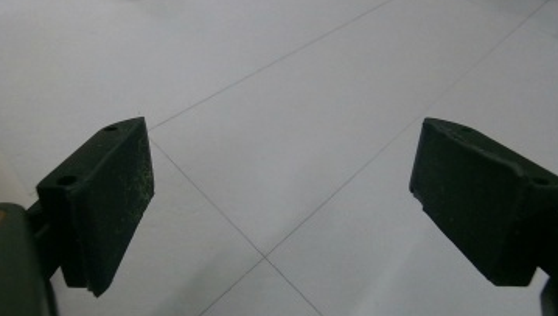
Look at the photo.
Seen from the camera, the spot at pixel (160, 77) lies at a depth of 20.1 cm.
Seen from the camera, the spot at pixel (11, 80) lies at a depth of 18.4 cm.
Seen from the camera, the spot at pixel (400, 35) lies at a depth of 26.4 cm.
